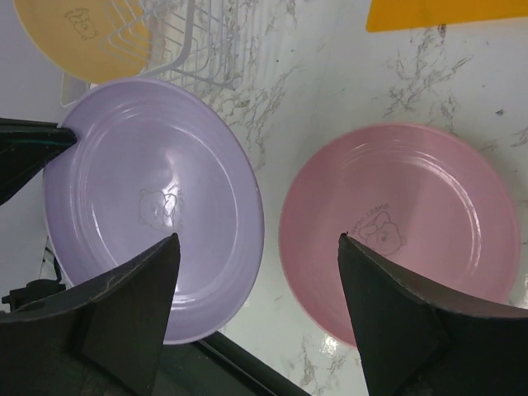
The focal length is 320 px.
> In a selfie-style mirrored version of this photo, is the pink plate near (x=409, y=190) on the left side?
yes
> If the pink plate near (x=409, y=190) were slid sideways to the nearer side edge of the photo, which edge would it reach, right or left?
right
